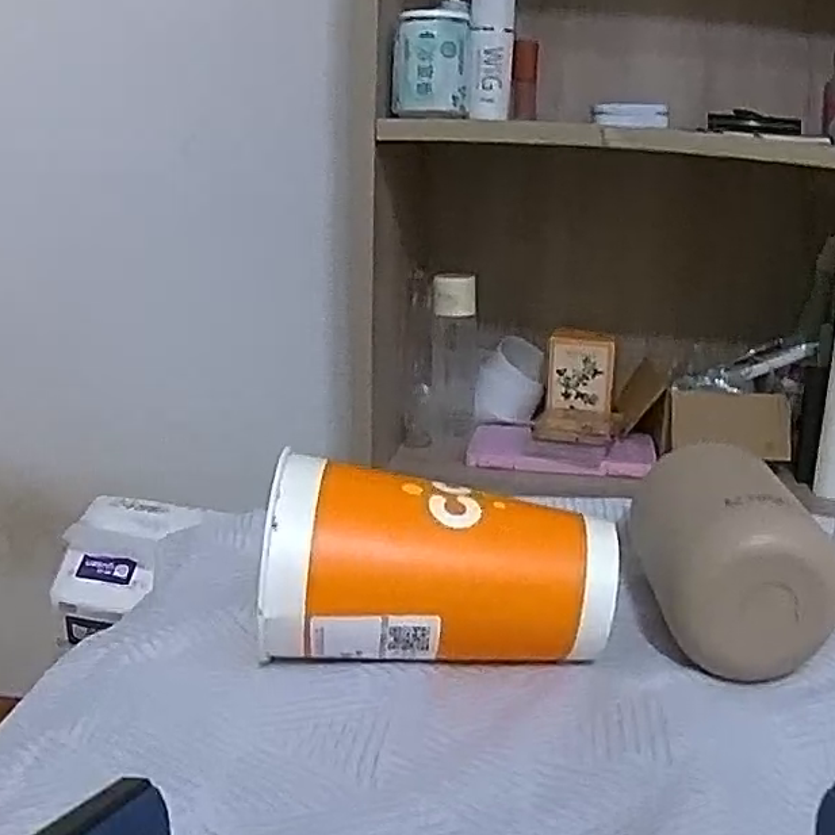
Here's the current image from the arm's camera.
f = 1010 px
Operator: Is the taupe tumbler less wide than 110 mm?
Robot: yes
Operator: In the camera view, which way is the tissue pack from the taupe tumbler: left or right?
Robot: left
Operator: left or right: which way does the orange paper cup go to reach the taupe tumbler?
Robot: right
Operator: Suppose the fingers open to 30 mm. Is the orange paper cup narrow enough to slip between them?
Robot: no
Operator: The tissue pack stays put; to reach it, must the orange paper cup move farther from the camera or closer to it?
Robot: farther
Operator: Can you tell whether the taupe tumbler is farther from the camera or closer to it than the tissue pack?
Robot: closer
